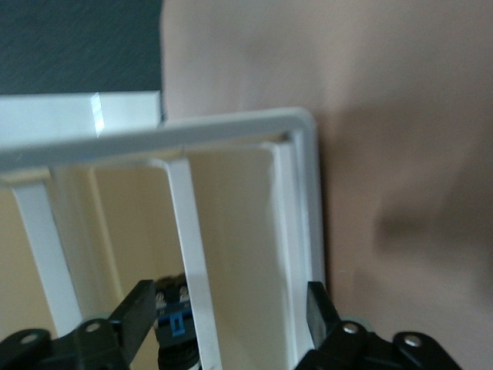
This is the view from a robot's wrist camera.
<question>Please say whether the button located at [176, 323] lies to the right of the robot's hand.
A. Yes
B. No</question>
<answer>B. No</answer>
<question>Estimate depth: the button located at [176, 323].
A. 433 mm
B. 204 mm</question>
<answer>B. 204 mm</answer>
<question>Where is the button located at [176, 323] vertically relative to where my hand is pointing, in the wrist camera image?
A. up: 34 mm
B. down: 34 mm</question>
<answer>B. down: 34 mm</answer>
